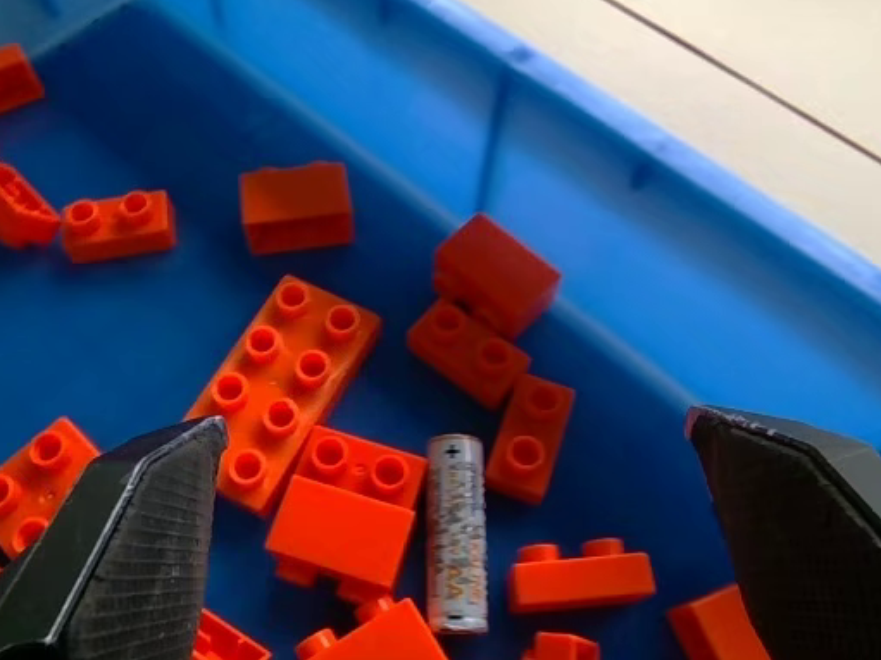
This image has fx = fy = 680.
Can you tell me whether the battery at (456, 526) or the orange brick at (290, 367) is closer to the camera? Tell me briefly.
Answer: The battery.
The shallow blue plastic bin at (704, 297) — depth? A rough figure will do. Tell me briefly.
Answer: 6 inches, roughly.
